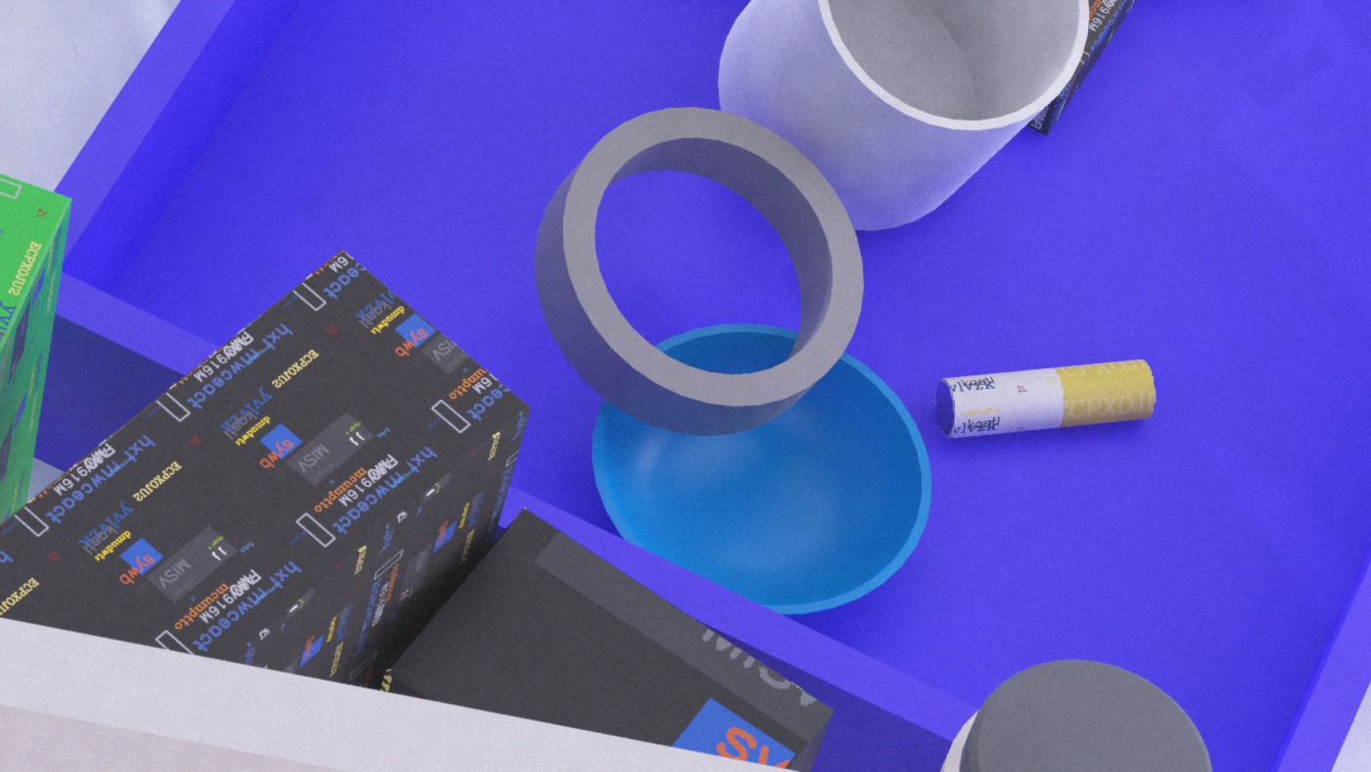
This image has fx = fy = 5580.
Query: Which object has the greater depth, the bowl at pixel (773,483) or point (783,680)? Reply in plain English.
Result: The bowl at pixel (773,483), by depth.
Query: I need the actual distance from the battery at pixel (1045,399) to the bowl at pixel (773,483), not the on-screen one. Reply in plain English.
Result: Roughly 0.09 metres.
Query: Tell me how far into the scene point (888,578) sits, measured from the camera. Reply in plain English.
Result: About 1.67 metres.
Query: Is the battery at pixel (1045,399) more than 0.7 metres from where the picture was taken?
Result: yes
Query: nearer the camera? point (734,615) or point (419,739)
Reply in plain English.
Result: Point (419,739), by the look of it.
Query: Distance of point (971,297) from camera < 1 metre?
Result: no
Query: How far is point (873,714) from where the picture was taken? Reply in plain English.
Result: Somewhere near 1.56 metres.
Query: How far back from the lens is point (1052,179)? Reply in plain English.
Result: 1.76 metres from the camera.
